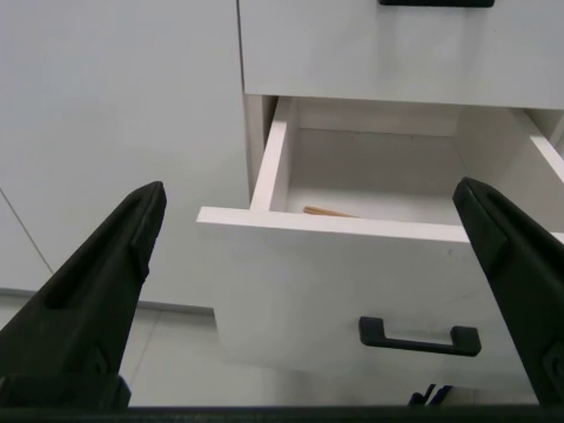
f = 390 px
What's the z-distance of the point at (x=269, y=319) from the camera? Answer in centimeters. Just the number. 32.5
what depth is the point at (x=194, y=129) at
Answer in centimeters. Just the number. 45.4
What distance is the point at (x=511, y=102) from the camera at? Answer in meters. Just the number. 0.406
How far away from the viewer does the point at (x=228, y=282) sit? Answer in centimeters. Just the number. 29.7
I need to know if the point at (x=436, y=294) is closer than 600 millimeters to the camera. yes
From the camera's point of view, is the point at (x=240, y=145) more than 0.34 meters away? yes
